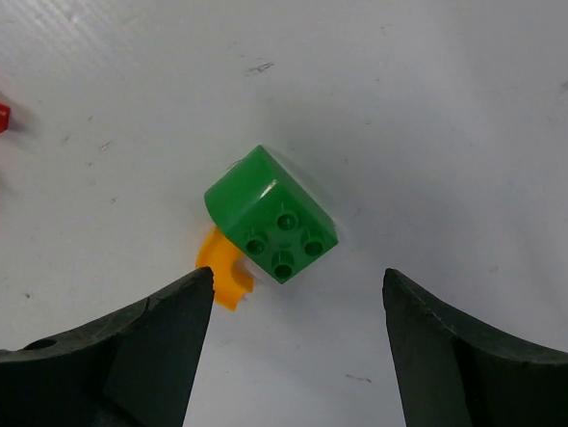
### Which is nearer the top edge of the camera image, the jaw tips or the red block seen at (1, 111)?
The red block seen at (1, 111) is closer to the top edge than the jaw tips.

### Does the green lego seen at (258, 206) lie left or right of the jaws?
Should be left.

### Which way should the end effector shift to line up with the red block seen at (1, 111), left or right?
Left, judging by the image.

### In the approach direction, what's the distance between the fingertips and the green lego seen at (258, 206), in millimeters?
About 15 millimeters, forward only.

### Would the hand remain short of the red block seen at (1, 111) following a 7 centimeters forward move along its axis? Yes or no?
no

